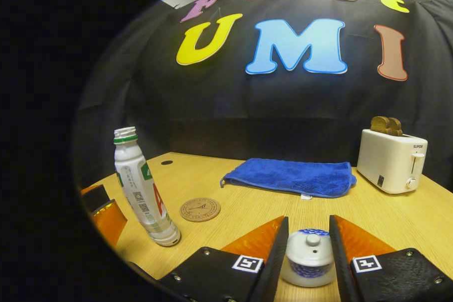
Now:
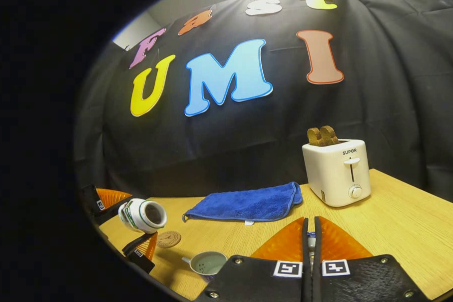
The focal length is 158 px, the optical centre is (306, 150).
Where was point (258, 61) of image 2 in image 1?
[336, 40]
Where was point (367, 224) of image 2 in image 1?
[417, 213]
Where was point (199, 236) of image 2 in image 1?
[246, 207]
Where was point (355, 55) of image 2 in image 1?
[420, 60]
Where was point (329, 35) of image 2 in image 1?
[402, 36]
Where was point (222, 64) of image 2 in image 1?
[297, 33]
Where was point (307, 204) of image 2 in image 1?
[359, 187]
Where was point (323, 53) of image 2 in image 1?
[395, 51]
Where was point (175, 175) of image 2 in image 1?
[212, 134]
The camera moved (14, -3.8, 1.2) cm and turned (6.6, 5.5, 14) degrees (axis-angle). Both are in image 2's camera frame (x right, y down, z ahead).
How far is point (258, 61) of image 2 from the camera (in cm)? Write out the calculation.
Match in image 1: (336, 40)
Lens distortion: too large to triangulate
Depth by eye ≈ 50.9 cm
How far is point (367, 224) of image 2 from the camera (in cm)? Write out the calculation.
Match in image 1: (417, 213)
Lens distortion: too large to triangulate
Depth by eye ≈ 25.9 cm
